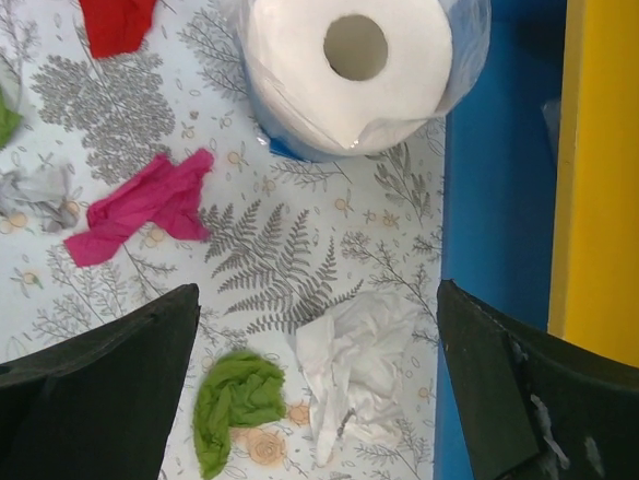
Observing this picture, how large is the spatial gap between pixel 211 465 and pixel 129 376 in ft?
0.872

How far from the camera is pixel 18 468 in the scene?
0.210ft

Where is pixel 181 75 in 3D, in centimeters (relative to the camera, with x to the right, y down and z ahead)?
(-9.9, -11.8, 30.8)

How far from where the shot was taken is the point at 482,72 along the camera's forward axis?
33.6 centimetres

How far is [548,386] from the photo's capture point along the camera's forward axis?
76 millimetres

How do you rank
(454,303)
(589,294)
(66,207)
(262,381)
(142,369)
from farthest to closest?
1. (262,381)
2. (66,207)
3. (589,294)
4. (454,303)
5. (142,369)

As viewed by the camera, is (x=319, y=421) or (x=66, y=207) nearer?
(x=66, y=207)

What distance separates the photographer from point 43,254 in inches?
11.98

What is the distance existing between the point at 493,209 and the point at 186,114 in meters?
0.252

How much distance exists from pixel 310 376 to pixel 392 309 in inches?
3.30

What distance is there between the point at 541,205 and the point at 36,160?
389mm

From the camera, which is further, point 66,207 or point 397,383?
point 397,383

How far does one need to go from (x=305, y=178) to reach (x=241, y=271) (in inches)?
3.40

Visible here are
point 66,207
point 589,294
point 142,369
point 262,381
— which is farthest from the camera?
point 262,381

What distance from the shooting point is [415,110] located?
233 mm

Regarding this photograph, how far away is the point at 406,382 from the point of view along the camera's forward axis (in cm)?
36.4

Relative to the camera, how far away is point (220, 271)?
0.327 m

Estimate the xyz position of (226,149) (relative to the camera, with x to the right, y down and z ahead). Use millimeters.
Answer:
(-69, -67, 318)

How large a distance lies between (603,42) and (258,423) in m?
0.325

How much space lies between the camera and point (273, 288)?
0.336 m

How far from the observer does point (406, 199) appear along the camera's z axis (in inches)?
13.66

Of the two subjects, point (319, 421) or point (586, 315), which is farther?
point (319, 421)

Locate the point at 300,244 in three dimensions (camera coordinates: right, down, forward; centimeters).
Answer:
(-1.4, 0.3, 33.6)
